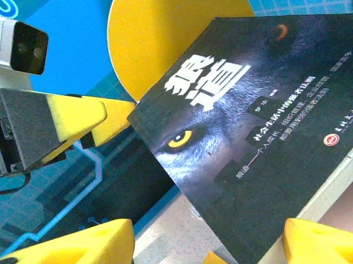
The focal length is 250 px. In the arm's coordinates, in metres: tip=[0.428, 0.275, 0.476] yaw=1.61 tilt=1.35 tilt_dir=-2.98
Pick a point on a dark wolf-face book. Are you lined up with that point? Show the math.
Dark wolf-face book: at (274, 124)
Going straight down, the gripper lands at: (228, 249)
Error right in the picture ~ 0.034 m
Error up in the picture ~ 0.055 m
Picture right, in the arm's axes = (cos(yaw), sin(yaw)) = (cos(1.61), sin(1.61)) = (-0.039, 0.999)
Picture up, in the arm's axes = (-sin(yaw), cos(yaw)) = (-0.999, -0.039)
Move = error right * picture right + error up * picture up = 0.034 * (-0.039, 0.999) + 0.055 * (-0.999, -0.039) = (-0.056, 0.032) m
New position = tip + move = (0.428, 0.275) + (-0.056, 0.032) = (0.372, 0.307) m
Distance to move = sqrt((-0.056)**2 + 0.032**2) = 0.064 m
Lined up (within 0.02 m)? 0.064 >= 0.02, so no
